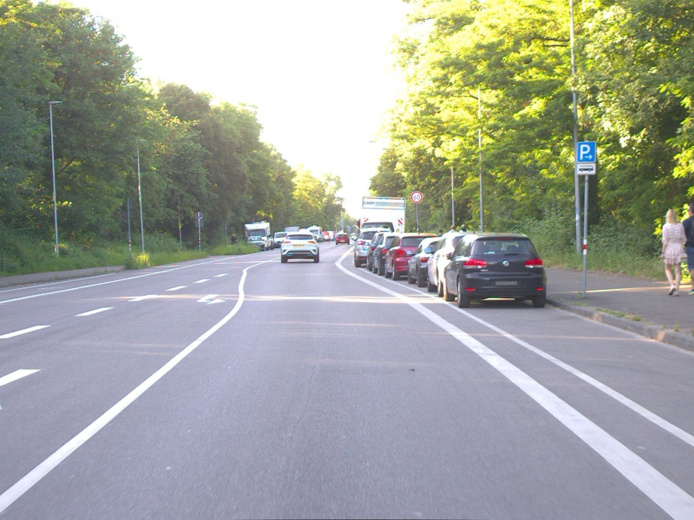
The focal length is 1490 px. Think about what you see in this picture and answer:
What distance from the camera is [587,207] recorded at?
49165mm

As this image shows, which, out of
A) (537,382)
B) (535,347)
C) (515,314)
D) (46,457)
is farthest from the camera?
(515,314)

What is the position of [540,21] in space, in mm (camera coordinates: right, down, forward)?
(6124, -7517, 47029)

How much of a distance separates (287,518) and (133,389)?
6.75 m

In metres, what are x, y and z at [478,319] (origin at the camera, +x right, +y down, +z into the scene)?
(2.24, 1.00, 25.32)

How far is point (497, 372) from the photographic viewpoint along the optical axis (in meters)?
16.1

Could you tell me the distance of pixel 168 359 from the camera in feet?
57.8

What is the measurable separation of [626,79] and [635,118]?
1.04 metres

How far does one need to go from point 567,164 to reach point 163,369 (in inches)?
1467

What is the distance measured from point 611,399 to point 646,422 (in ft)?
5.35

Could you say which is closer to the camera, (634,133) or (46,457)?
(46,457)

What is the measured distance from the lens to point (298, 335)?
70.3 feet

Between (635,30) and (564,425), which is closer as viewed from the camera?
(564,425)

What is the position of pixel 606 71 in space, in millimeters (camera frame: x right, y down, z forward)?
(7514, -5433, 43047)

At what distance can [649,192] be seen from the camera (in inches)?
1891

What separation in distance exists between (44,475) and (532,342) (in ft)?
38.3

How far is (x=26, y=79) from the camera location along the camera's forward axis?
6019 cm

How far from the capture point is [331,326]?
77.0 feet

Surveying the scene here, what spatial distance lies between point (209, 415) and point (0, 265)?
52144 mm

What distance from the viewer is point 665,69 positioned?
126ft

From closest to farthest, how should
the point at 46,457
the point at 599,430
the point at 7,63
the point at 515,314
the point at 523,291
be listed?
the point at 46,457 < the point at 599,430 < the point at 515,314 < the point at 523,291 < the point at 7,63

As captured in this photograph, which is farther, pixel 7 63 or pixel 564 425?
pixel 7 63

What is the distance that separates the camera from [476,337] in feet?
69.8
